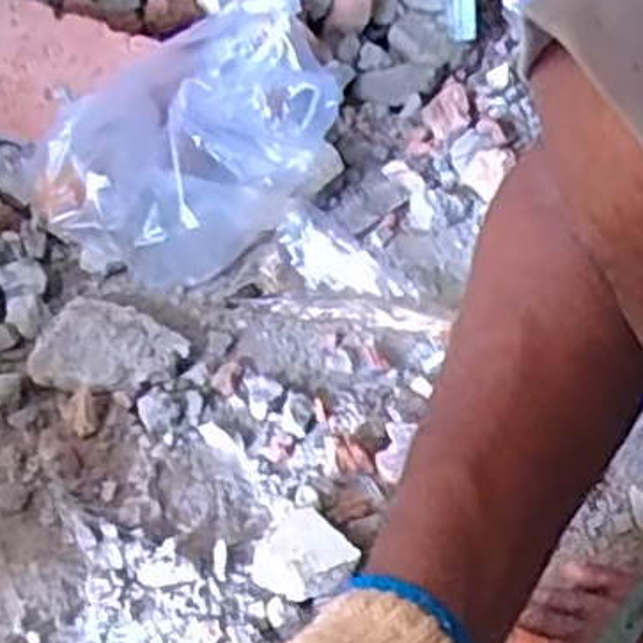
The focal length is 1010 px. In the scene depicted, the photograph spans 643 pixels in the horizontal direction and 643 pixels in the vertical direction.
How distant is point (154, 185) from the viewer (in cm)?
76.5

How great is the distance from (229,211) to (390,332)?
6.25 inches

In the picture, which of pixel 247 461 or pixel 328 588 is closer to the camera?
pixel 328 588

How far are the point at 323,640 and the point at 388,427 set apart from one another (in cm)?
38.5

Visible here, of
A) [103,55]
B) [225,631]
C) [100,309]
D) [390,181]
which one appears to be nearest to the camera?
[225,631]

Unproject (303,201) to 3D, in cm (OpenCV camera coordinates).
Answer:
(-1.4, -9.1, 78.1)

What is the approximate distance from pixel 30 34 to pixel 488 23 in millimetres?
475

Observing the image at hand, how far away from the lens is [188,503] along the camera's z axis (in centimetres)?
61.6

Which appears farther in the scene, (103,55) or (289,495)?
(103,55)

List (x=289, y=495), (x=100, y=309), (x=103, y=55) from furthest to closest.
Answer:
(x=103, y=55)
(x=100, y=309)
(x=289, y=495)

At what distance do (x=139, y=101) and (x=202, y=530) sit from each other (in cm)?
33.9

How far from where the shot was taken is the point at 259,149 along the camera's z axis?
2.506 feet

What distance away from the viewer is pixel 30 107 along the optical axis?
771 mm

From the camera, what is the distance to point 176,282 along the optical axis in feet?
2.50

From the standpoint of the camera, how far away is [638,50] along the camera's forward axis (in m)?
0.17

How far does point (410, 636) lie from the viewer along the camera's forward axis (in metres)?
0.26

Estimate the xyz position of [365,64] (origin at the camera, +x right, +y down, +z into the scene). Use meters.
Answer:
(0.041, -0.237, 0.958)

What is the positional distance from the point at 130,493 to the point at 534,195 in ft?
1.09

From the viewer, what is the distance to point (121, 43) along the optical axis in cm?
79.7

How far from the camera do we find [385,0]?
1004mm

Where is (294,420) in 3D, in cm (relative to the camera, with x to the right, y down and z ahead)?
(-1.7, 6.5, 65.9)

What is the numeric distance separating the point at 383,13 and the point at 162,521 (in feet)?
1.97

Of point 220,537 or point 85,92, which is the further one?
point 85,92
